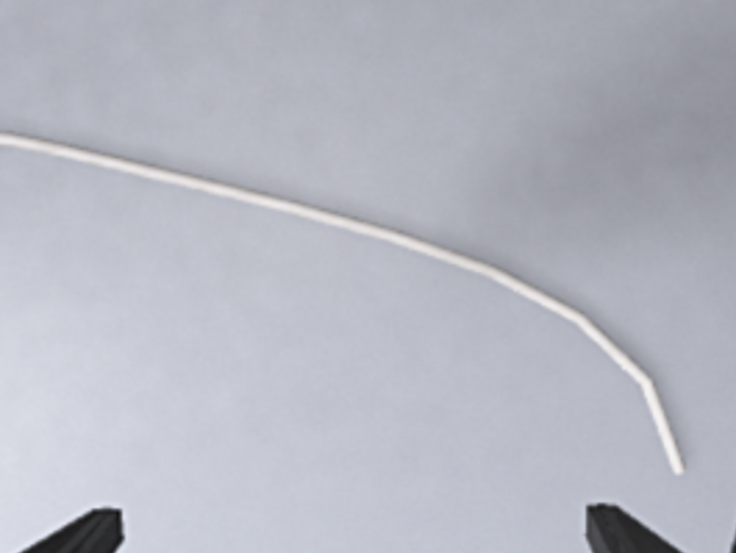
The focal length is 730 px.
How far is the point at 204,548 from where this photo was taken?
22.5 cm

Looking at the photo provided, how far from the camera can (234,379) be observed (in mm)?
216

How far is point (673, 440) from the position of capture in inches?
8.38

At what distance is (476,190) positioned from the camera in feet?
0.67

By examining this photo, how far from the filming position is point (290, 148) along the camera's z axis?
0.20 metres

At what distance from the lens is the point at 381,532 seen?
0.732 feet

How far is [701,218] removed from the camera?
205mm
